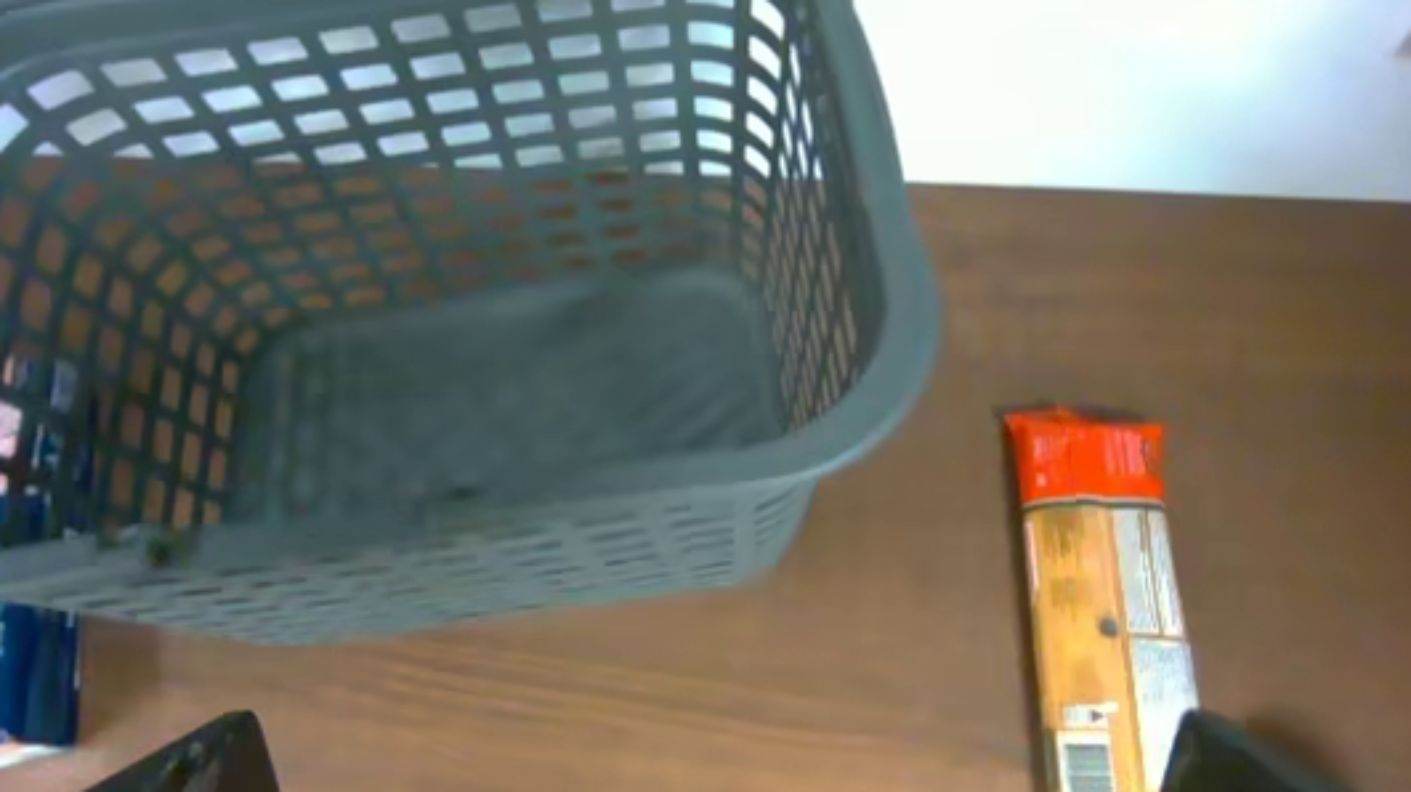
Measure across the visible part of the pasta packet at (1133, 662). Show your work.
Actual span ≈ 8.8 cm
Edges: (1029, 672), (1191, 657)
Span in the image = √((1191 - 1029)² + (672 - 657)²) = 163 px
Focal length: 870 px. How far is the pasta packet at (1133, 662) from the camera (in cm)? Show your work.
Depth = focal length × actual span / span in the image = 870 × 8.8 / 163 = 47.0 cm
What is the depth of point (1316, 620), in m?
0.512
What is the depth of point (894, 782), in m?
0.489
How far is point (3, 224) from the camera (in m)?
0.408
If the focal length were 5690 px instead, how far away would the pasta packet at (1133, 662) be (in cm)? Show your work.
Depth = focal length × actual span / span in the image = 5690 × 8.8 / 163 = 307.2 cm
